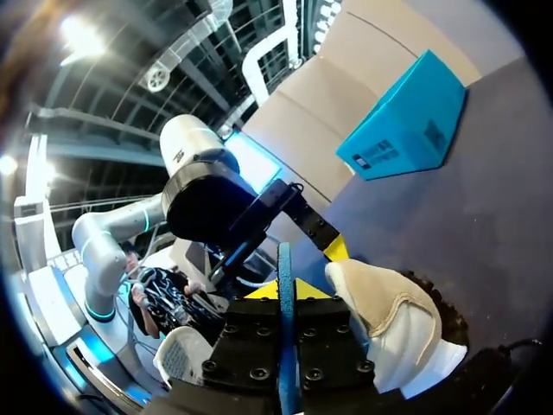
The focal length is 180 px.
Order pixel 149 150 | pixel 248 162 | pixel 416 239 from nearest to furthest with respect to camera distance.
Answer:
1. pixel 416 239
2. pixel 248 162
3. pixel 149 150

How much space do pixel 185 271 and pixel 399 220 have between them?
3.00m

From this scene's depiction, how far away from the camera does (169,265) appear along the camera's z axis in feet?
7.87

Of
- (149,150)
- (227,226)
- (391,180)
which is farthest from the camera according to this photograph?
(149,150)

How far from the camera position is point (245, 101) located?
4.97 m

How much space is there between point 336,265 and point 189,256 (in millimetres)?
2765

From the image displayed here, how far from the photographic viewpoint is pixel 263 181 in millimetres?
1788

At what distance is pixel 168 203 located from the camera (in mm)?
115

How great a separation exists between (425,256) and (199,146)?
304 mm

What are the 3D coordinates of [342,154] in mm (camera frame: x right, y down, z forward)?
(167, -182, 530)

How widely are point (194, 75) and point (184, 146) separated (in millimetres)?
4988

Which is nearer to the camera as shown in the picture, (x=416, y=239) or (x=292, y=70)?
(x=416, y=239)

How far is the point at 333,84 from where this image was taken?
171.7 centimetres

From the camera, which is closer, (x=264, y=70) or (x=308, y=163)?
(x=308, y=163)

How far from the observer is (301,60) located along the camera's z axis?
453.0 centimetres

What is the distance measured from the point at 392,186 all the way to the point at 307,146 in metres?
1.65

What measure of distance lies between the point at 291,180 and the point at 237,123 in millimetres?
4763

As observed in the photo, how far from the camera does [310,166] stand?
1.91 m

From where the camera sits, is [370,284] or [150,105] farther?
[150,105]

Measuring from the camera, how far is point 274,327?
0.07m

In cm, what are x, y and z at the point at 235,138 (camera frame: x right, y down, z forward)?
(-55.6, -76.9, 172.9)

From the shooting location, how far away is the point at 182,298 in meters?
0.99

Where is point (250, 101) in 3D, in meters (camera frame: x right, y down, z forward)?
(-1.250, -3.579, 4.993)
